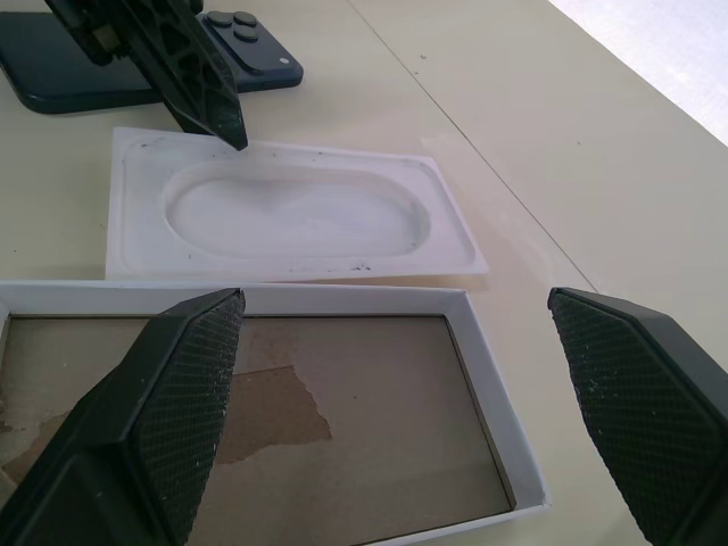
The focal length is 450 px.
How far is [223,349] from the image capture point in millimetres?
86

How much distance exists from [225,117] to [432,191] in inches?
5.13

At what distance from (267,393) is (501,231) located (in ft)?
0.569

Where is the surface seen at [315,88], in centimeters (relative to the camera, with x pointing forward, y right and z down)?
(31.5, -3.0, -13.0)

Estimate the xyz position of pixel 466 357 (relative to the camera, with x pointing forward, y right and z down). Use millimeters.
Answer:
(199, 48, 38)

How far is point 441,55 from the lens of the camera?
0.416 meters

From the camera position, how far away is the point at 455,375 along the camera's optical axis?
0.633 ft

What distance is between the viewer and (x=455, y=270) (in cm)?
22.9

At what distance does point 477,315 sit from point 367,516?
0.315 feet

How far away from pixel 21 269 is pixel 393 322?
14.8 centimetres

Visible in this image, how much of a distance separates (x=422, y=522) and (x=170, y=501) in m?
0.116

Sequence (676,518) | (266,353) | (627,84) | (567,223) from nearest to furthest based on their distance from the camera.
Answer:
(676,518) < (266,353) < (567,223) < (627,84)

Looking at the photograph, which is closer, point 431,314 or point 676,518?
point 676,518

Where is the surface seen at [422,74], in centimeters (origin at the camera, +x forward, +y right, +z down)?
(37.8, 5.4, -16.8)

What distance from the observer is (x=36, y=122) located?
0.706 feet

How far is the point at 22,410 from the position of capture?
0.461 ft

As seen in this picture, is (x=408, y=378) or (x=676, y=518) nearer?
(x=676, y=518)

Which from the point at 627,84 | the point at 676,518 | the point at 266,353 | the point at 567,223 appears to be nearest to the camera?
the point at 676,518

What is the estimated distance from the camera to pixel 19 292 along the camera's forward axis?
154 mm

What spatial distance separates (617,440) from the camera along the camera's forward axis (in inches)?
2.98

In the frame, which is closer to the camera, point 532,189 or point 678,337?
point 678,337

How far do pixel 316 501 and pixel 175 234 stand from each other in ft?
0.393

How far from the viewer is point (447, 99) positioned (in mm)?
364
